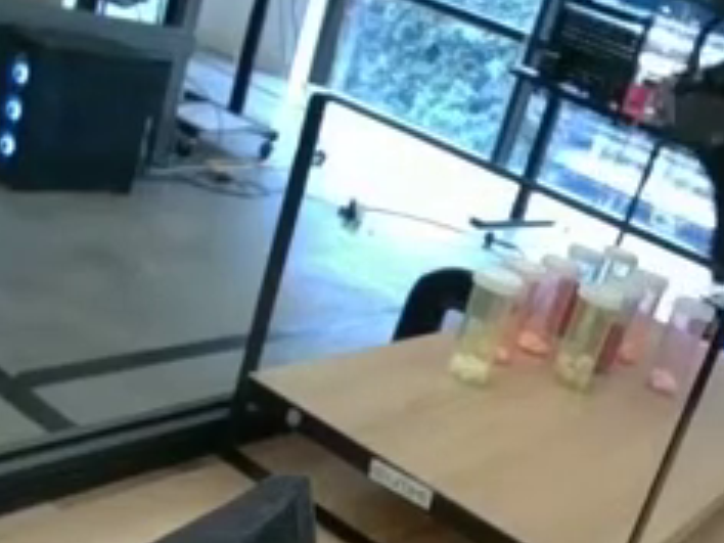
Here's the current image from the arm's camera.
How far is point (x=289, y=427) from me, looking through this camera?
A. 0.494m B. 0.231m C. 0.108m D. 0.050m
A. 0.494m
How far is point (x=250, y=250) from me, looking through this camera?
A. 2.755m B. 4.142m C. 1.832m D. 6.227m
A. 2.755m
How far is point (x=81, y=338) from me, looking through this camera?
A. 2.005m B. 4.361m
A. 2.005m
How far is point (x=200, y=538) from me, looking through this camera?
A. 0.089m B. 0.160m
A. 0.089m
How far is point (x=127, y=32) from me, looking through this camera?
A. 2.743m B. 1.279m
A. 2.743m
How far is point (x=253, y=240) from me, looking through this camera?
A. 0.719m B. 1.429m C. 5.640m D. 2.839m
D. 2.839m
